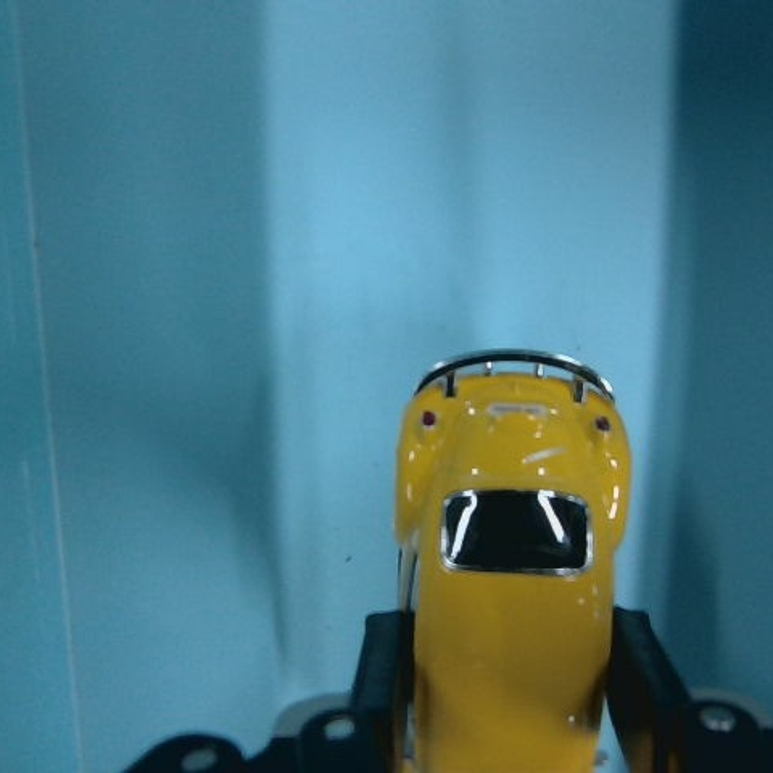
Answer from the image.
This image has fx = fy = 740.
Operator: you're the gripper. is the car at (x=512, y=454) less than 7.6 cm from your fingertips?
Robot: yes
